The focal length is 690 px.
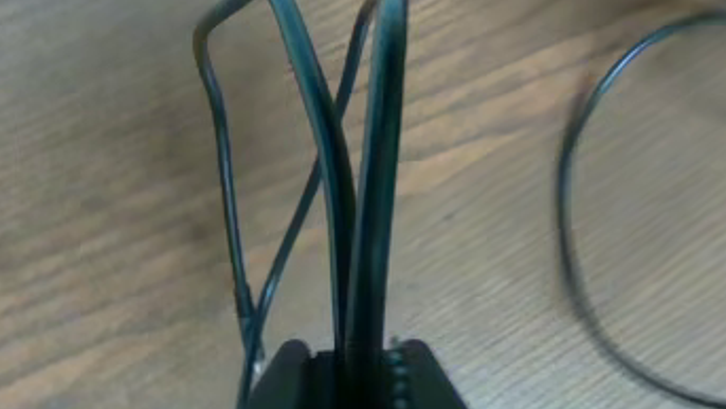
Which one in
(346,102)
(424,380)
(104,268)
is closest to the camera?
(424,380)

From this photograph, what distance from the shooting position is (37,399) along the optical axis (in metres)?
0.312

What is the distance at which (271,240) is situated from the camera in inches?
13.02

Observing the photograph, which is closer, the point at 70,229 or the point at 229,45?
the point at 70,229

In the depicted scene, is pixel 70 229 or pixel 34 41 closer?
pixel 70 229

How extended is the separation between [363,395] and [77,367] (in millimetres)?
266

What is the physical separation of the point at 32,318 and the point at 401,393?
0.941 feet

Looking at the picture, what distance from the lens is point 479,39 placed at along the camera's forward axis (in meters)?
0.358

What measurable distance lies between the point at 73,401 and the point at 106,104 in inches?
5.54

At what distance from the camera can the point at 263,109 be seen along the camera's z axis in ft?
1.133

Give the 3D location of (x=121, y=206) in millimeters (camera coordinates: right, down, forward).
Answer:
(-116, 1, 332)

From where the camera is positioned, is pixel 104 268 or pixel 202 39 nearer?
pixel 104 268

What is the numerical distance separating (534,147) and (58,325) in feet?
0.794

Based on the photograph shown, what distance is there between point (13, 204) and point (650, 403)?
31.2 centimetres

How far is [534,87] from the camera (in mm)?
352

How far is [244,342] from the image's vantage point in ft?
1.051

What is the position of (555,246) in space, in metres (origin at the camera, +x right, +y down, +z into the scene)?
(0.092, 0.020, 0.334)

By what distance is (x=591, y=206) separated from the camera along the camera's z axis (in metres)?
0.339

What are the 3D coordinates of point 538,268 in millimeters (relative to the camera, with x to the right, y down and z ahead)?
(83, 29, 332)

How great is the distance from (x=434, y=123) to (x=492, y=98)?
1.31 inches

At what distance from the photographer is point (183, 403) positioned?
313 millimetres

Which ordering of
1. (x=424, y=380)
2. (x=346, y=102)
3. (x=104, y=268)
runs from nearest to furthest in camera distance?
(x=424, y=380)
(x=104, y=268)
(x=346, y=102)

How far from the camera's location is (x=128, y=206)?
0.332 metres
